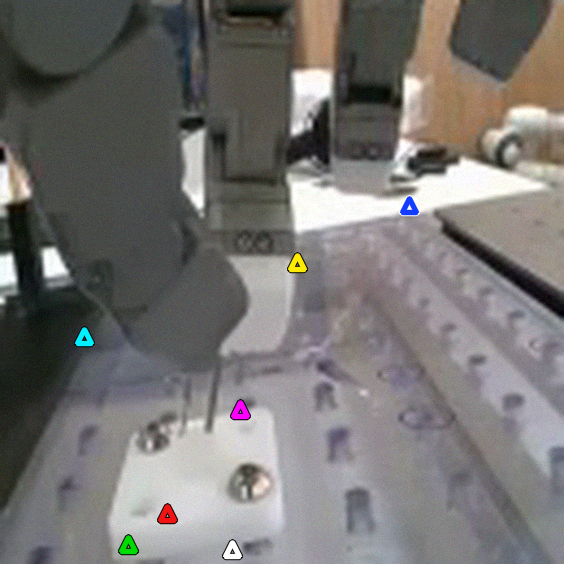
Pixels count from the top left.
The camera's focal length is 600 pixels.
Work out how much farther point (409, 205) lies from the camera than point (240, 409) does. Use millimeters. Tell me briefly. Roughly 504mm farther from the camera.
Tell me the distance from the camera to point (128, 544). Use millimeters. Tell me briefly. Approximately 134mm.
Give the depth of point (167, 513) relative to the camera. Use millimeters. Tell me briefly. Around 136mm.
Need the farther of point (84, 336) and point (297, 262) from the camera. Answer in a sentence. Point (297, 262), it's more distant.
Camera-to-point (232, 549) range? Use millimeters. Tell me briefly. About 134mm from the camera.
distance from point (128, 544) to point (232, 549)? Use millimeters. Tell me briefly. Somewhere around 23mm.
